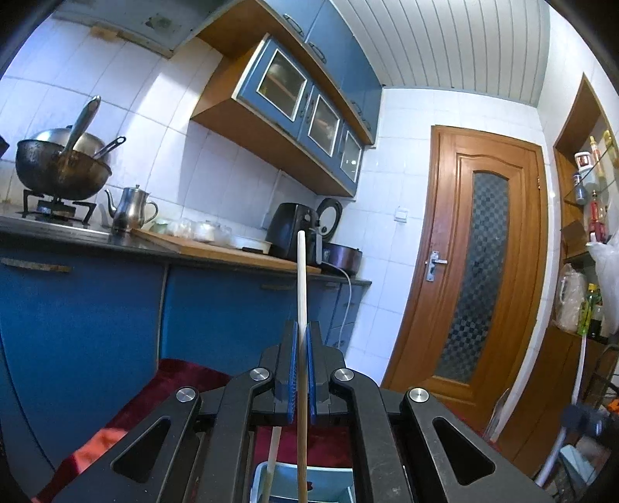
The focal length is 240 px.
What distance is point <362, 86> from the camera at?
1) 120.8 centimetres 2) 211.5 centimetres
1
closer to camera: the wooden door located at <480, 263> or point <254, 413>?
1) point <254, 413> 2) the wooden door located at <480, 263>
1
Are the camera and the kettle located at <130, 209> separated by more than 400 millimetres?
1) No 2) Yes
2
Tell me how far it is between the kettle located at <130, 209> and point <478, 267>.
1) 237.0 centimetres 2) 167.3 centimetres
2
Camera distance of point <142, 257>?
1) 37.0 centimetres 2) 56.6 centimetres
1
